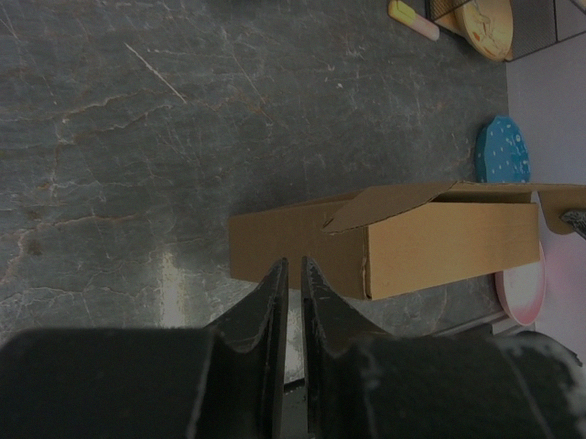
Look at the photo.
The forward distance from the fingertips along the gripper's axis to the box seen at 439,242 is 70 mm.
